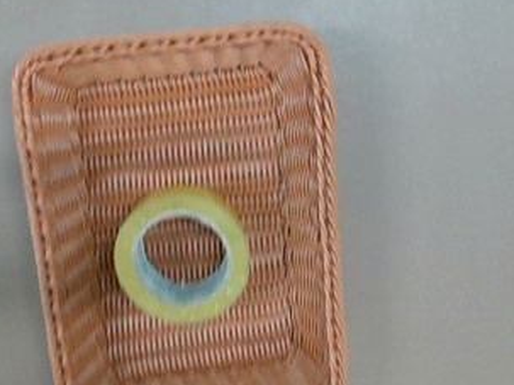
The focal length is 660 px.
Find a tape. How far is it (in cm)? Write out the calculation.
Location: (182, 302)
Edges: (181, 187), (181, 323)
Apparent size = 323 - 187 = 136 px
True size ≈ 11.6 cm
Distance from the camera = focal length × true size / apparent size = 660 × 11.6 / 136 = 56.3 cm
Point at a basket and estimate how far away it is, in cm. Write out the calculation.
Location: (219, 111)
Edges: (36, 250), (336, 222)
Apparent size = √((336 - 36)² + (250 - 222)²) = 301 px
True size ≈ 24.4 cm
Distance from the camera = focal length × true size / apparent size = 660 × 24.4 / 301 = 53.5 cm
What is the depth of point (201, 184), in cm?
58.0
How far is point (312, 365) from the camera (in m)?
0.594
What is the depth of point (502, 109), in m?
0.568
